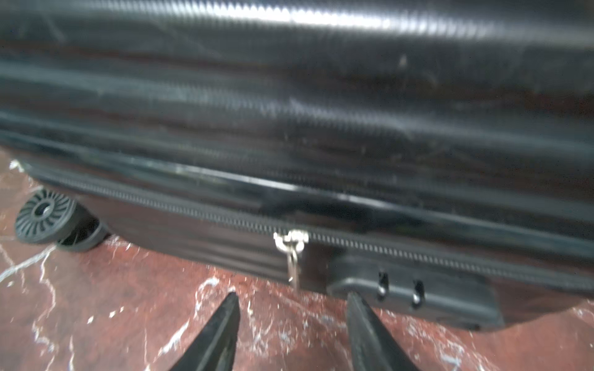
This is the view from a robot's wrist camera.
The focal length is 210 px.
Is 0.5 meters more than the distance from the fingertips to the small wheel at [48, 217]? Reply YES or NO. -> YES
